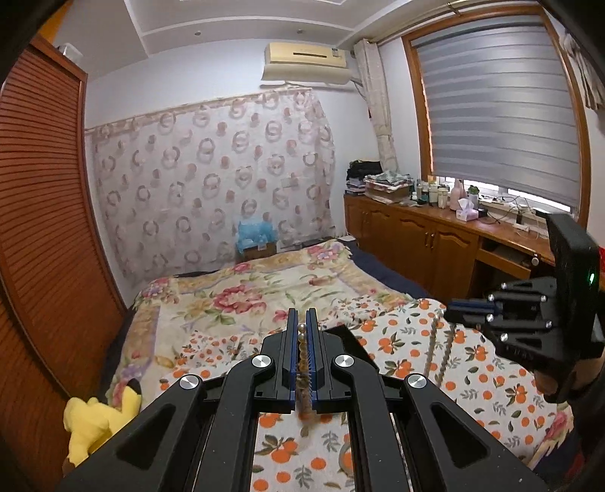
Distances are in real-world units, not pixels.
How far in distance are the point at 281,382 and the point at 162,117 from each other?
2248 mm

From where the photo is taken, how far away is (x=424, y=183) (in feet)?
5.74

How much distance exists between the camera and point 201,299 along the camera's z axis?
3.913 ft

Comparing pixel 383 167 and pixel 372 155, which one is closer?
pixel 383 167

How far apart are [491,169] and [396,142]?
1.00 meters

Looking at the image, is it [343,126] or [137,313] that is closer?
[137,313]

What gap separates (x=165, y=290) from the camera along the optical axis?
1.21 meters

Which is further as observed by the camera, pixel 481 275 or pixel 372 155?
pixel 372 155

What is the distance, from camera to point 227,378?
6.8cm

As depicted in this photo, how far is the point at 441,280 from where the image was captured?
142.6cm

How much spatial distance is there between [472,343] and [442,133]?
1.87 metres

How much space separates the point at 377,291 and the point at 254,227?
139.0 centimetres

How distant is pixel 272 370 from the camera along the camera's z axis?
0.07 meters

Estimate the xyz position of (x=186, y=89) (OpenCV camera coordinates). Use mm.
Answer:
(-1026, -1495, 1480)

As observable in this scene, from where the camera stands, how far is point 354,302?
40.61 inches

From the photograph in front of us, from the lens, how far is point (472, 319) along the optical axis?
0.17 m

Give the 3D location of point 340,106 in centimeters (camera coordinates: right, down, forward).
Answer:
(39.6, -155.9, 202.6)
